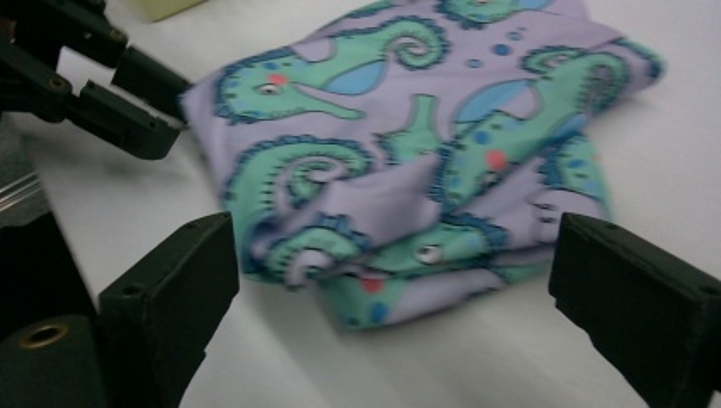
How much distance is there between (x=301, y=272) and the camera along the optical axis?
132 millimetres

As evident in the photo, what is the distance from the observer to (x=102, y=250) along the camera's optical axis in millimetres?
170

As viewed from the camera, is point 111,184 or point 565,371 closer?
point 565,371

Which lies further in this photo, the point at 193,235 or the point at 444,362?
the point at 444,362

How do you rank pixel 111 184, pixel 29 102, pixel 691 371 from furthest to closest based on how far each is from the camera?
1. pixel 111 184
2. pixel 29 102
3. pixel 691 371

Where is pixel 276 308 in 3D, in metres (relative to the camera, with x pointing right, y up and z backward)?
(-0.033, -0.042, -0.146)

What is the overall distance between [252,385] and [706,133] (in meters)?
0.23

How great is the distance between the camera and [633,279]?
0.07 meters

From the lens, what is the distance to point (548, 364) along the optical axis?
12.4 centimetres

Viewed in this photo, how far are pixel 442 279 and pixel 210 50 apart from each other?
8.80 inches

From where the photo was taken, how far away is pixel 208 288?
0.08 metres

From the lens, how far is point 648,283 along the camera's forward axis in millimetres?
67

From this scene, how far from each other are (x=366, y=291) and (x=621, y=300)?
8.7 cm

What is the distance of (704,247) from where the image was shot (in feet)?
0.47

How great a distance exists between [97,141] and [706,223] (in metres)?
0.30

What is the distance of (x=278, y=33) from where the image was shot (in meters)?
0.26

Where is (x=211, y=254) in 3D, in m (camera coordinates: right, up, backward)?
(-0.031, -0.011, -0.078)
